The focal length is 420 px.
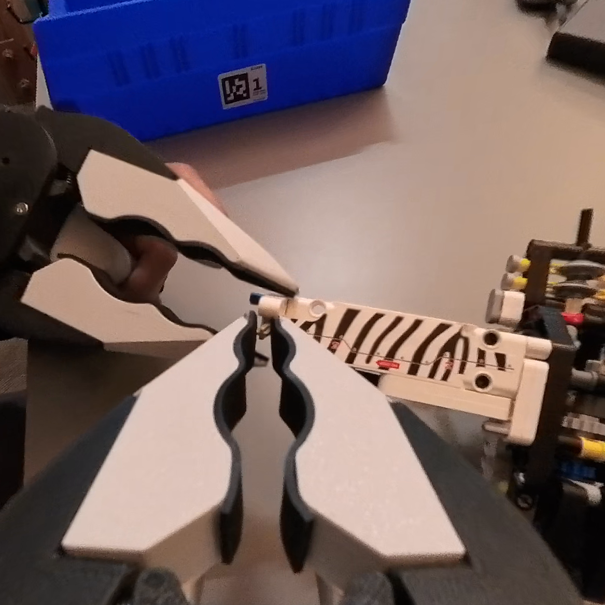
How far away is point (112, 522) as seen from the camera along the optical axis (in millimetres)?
61

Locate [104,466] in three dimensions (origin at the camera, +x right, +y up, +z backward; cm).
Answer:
(-3.7, -3.1, -7.1)

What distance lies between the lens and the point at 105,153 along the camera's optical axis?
17.3 cm

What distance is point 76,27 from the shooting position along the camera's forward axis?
290 millimetres

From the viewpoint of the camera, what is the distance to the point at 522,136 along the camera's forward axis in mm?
379

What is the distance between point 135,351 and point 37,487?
0.315ft

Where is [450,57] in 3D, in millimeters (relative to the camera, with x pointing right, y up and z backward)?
(136, 225, -445)

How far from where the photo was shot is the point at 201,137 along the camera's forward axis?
0.381 meters

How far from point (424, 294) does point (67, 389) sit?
238mm

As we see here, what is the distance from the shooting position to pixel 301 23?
0.344m

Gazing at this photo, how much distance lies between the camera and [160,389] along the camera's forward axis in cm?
9.3

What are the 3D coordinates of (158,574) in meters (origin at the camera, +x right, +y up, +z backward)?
(-0.021, -0.039, -0.054)

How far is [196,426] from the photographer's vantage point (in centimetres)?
8.2

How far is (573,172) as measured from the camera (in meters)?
0.354
